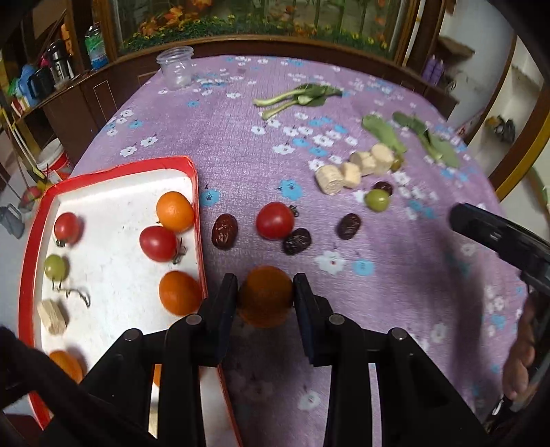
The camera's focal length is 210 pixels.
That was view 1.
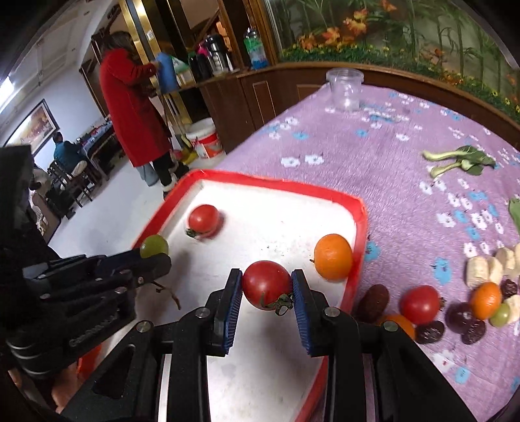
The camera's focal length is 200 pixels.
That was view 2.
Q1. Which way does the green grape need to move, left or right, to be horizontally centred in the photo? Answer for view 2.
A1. right

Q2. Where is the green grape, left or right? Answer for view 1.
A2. right

